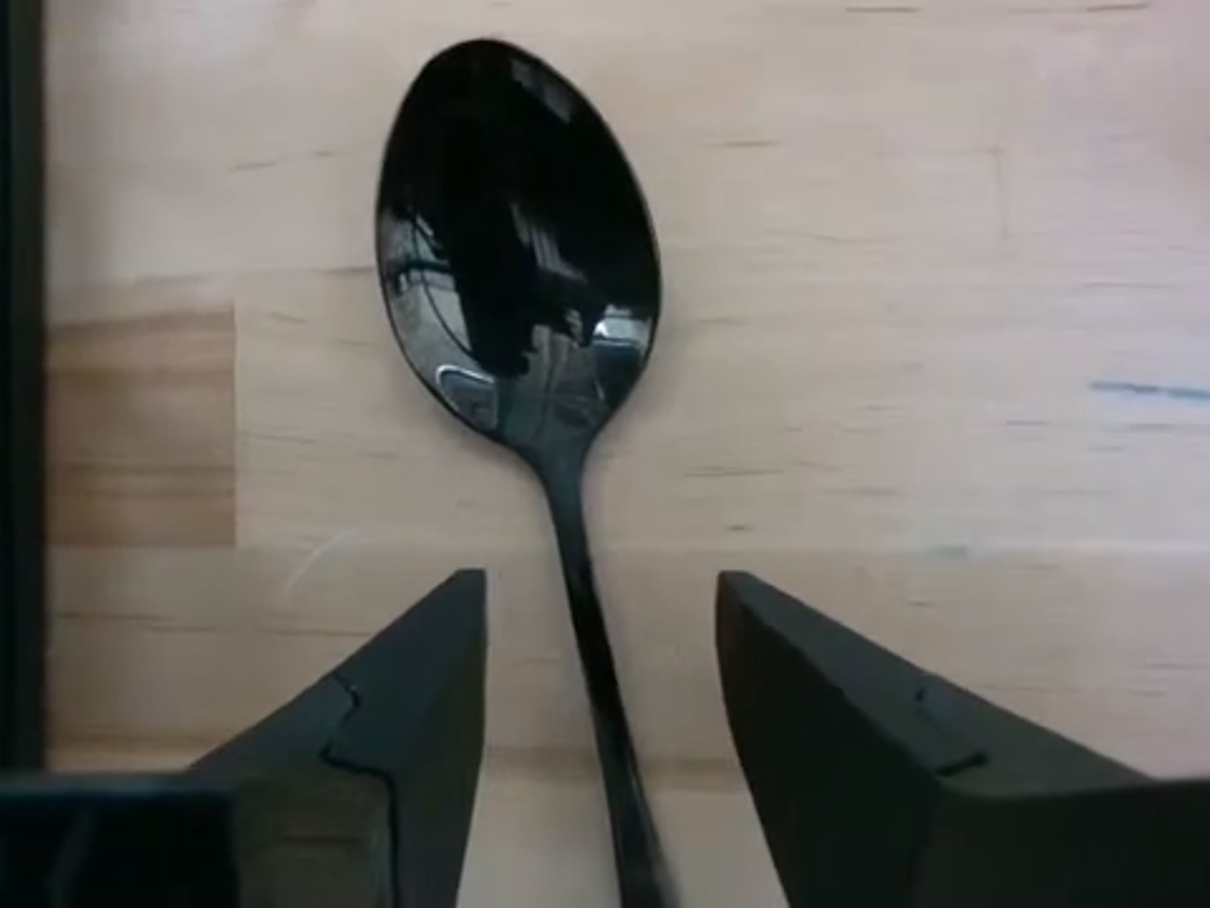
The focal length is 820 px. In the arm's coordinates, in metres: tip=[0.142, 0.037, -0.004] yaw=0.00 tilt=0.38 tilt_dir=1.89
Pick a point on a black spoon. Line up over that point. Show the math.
Black spoon: pixel (518, 213)
Going straight down, the gripper lands at: (606, 594)
Gap right in the picture ≈ -0.011 m
Gap up in the picture ≈ 0.052 m
Picture right, in the arm's axes = (cos(yaw), sin(yaw)) = (cos(0.00), sin(0.00)) = (1.000, 0.000)
Picture up, in the arm's axes = (-sin(yaw), cos(yaw)) = (0.000, 1.000)
Move = gap right * picture right + gap up * picture up = -0.011 * (1.000, 0.000) + 0.052 * (0.000, 1.000) = (-0.011, 0.052) m
Target = tip + move = (0.142, 0.037) + (-0.011, 0.052) = (0.131, 0.089) m
Length of the move = sqrt((-0.011)^2 + 0.052^2) = 0.053 m
Lined up to begin with (within 0.02 m)? 0.053 >= 0.02, so no
